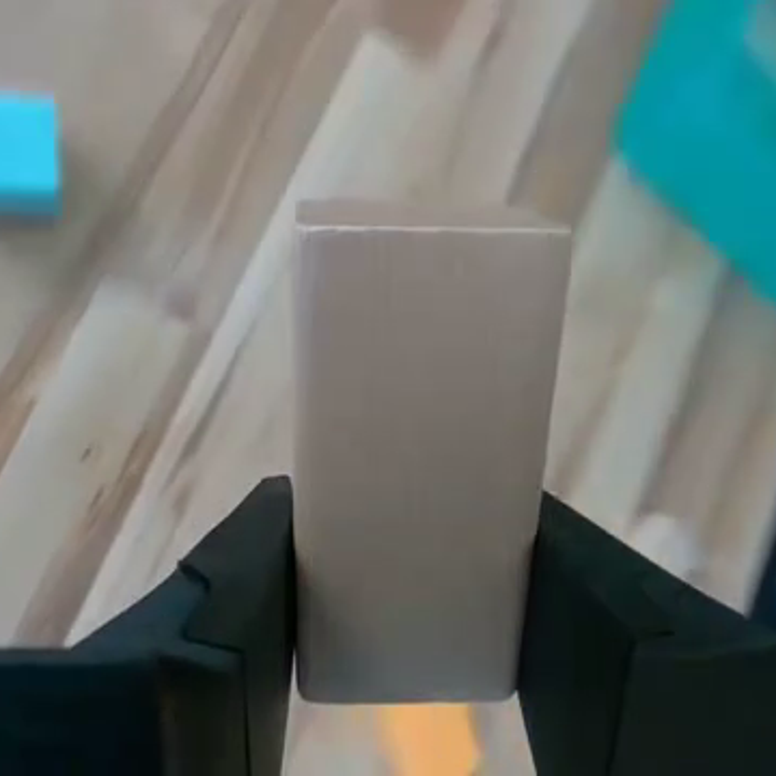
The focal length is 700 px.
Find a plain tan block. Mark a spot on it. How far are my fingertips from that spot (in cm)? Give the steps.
Where the fingertips would meet: pixel (399, 516), depth ≈ 11.0 cm
Plain tan block: pixel (427, 434), depth ≈ 7.9 cm
Ahead = object depth - fingertip depth = 7.9 - 11.0 = -3.1 cm
Right of the fingertips ≈ 0.0 cm
Down from the fingertips ≈ -1.5 cm
Total distance = √(ahead² + right² + down²) = √((-3.1)² + 0.0² + (-1.5)²) = 3.4 cm
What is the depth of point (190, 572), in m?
0.073
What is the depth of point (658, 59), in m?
0.327
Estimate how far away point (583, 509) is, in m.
0.325
